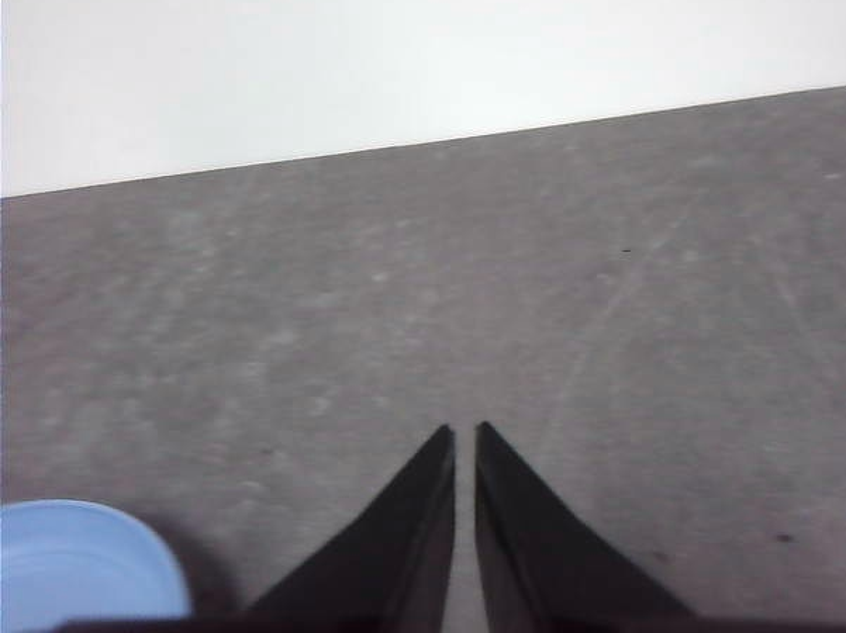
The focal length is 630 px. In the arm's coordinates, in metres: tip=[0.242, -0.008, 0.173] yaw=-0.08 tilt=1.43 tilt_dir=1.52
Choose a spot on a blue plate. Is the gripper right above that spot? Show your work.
Blue plate: pixel (79, 559)
Spot straight below the gripper: below the image
Gap right in the image ≈ -0.203 m
Gap up in the image ≈ 0.102 m
Image right, in the arm's axes = (cos(yaw), sin(yaw)) = (cos(-0.08), sin(-0.08)) = (0.997, -0.080)
Image up, in the arm's axes = (-sin(yaw), cos(yaw)) = (0.080, 0.997)
Move = gap right × image right + gap up × image up = -0.203 × (0.997, -0.080) + 0.102 × (0.080, 0.997) = (-0.194, 0.118) m
Target = tip + move = (0.242, -0.008) + (-0.194, 0.118) = (0.048, 0.110) m
Distance to move = √((-0.194)² + 0.118²) = 0.227 m
Lined up (within 0.02 m)? 0.227 ≥ 0.02, so no
